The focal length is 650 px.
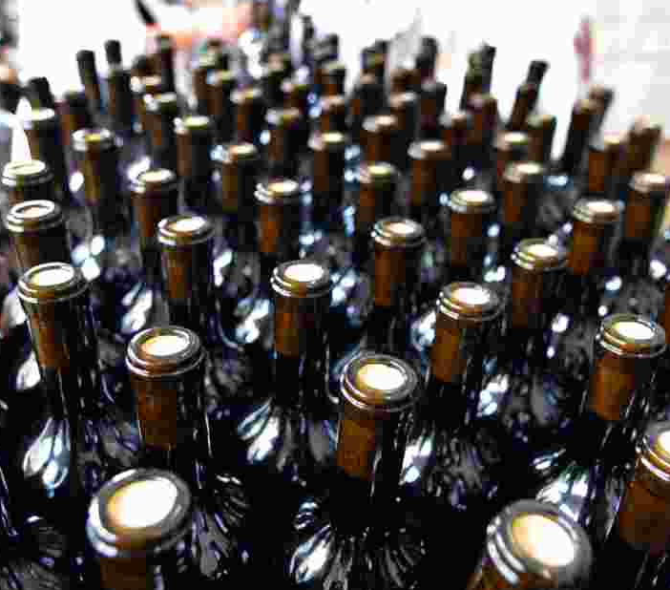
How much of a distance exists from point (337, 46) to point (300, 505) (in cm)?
96

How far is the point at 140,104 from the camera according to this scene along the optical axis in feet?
2.80

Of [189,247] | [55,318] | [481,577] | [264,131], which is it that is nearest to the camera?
[481,577]

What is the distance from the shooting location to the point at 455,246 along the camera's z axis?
0.59 meters

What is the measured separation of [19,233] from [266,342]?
0.24 meters

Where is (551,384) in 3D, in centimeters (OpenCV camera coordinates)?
(19, 8, 57)

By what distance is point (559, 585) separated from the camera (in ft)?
0.88

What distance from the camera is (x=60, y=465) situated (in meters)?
0.47

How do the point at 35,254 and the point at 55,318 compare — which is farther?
the point at 35,254

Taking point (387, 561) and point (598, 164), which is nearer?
point (387, 561)

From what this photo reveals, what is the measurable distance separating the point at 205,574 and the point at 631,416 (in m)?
0.29

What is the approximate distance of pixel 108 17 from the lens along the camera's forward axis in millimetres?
1317

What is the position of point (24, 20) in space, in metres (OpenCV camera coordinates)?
(-0.69, -0.61, 1.38)

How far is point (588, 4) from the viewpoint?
2.72m

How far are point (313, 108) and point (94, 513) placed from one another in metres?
0.88

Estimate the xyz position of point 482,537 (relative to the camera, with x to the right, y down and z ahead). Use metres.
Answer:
(0.11, 0.18, 0.51)

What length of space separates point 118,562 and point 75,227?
1.75 feet

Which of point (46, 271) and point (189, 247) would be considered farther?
point (189, 247)

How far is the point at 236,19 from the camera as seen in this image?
1504 mm

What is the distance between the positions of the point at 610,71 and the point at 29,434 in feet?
10.2

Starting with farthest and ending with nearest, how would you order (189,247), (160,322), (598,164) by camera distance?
(598,164), (160,322), (189,247)

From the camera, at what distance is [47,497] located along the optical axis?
0.47m

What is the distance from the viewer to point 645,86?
306 cm
